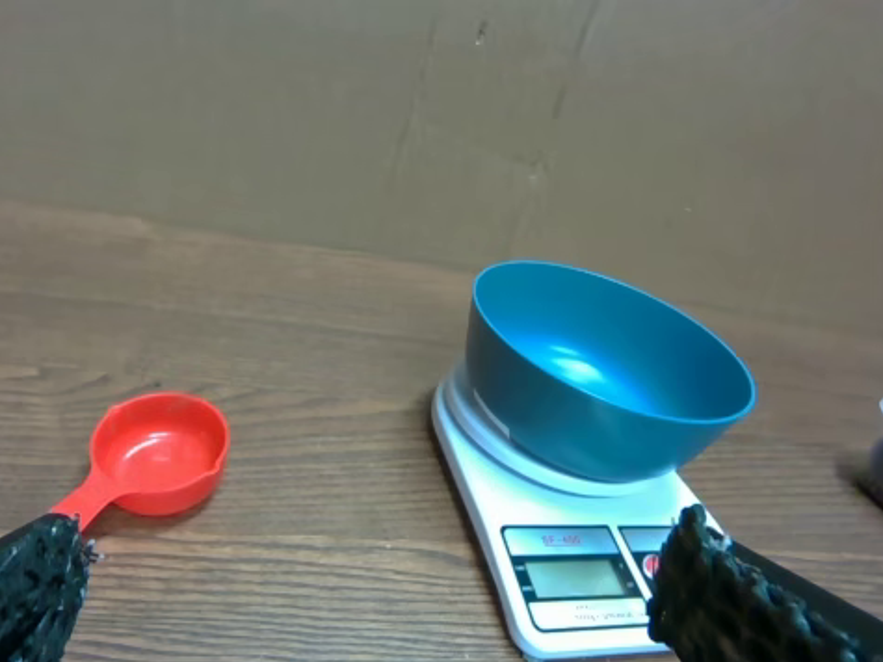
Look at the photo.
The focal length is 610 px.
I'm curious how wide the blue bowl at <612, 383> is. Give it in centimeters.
approx. 13.7 cm
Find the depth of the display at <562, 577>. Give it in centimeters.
approx. 29.6 cm
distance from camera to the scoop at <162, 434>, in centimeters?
approx. 31.6 cm
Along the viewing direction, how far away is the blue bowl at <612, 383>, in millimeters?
approx. 424 mm
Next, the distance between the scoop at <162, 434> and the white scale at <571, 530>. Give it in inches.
approx. 8.7 in
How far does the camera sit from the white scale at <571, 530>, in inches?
approx. 12.6 in
